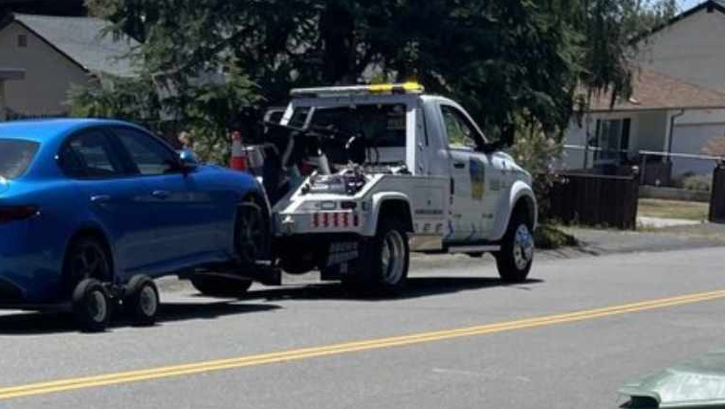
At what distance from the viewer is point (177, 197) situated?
11044 mm

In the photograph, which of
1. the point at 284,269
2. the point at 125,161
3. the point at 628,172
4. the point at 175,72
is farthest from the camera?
the point at 628,172

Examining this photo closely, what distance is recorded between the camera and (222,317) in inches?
444

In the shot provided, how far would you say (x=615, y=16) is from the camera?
137ft

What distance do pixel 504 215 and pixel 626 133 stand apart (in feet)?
116

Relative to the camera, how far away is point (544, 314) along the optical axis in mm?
12740

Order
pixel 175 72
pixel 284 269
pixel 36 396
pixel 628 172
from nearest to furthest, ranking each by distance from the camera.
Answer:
pixel 36 396 → pixel 284 269 → pixel 175 72 → pixel 628 172

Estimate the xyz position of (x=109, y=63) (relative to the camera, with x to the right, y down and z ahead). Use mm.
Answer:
(-6199, -3441, 30188)

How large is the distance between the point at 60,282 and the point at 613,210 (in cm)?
2118

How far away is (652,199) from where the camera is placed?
142 ft

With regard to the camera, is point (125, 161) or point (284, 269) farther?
point (284, 269)

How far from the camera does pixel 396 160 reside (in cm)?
1469

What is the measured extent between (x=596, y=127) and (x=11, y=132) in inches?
1584

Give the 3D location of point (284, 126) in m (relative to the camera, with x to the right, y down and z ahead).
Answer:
(-0.89, -0.89, 14.20)

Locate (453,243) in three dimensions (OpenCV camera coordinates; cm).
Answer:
(110, 47, 1513)

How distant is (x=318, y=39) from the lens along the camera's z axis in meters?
24.7

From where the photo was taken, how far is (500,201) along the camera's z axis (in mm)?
15829

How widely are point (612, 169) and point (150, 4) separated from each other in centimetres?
2519

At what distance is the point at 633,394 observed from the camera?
3843 mm

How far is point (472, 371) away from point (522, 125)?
1652cm

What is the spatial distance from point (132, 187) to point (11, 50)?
32137 millimetres

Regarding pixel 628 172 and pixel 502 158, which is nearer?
pixel 502 158

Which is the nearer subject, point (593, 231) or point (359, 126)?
point (359, 126)
